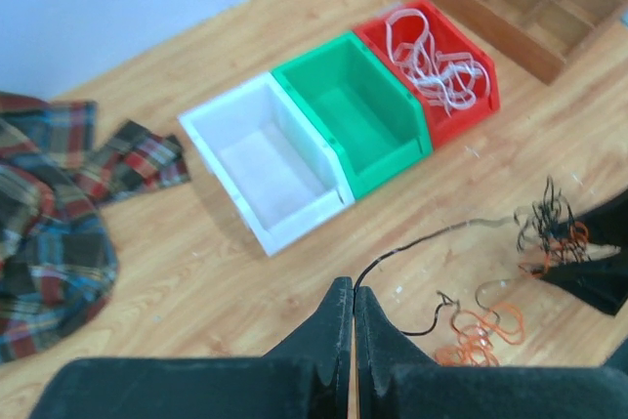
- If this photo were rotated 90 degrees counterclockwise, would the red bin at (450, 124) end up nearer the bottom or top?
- top
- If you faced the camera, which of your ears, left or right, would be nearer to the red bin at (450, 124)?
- left
